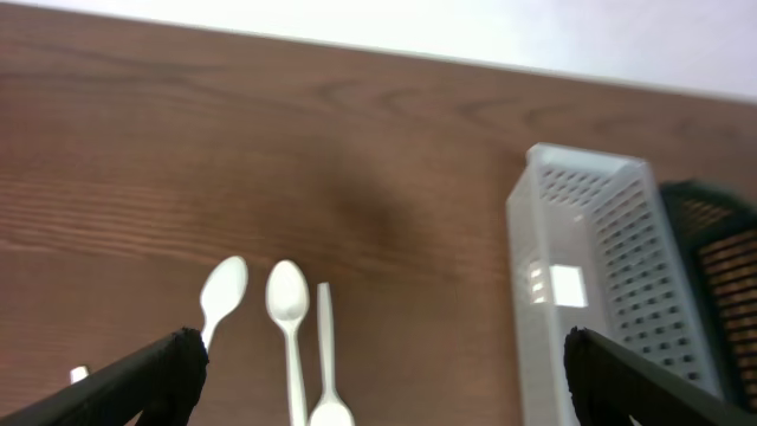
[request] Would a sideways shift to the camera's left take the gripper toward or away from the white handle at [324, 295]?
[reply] Toward
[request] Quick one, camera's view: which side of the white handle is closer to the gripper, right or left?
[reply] Right
